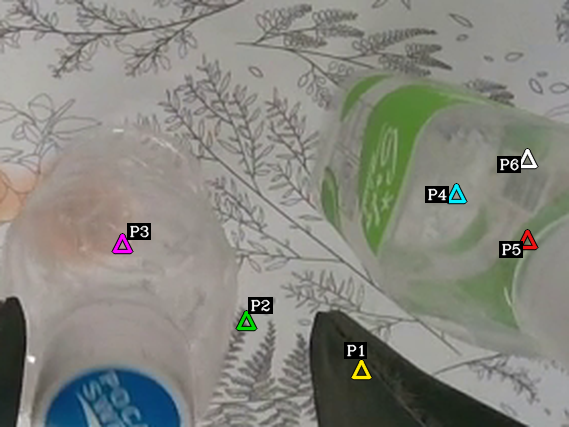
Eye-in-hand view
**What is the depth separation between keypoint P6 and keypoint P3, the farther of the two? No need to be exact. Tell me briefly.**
Keypoint P3 is more remote from the camera than keypoint P6 by 11 centimeters.

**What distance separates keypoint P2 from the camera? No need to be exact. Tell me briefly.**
Keypoint P2 appears at a camera distance of 31 centimeters.

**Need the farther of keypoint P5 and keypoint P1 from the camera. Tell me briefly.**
As for keypoint P5 and keypoint P1, the farther away is keypoint P5.

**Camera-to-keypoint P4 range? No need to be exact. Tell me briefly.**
Keypoint P4 has a depth from the camera of 19 centimeters.

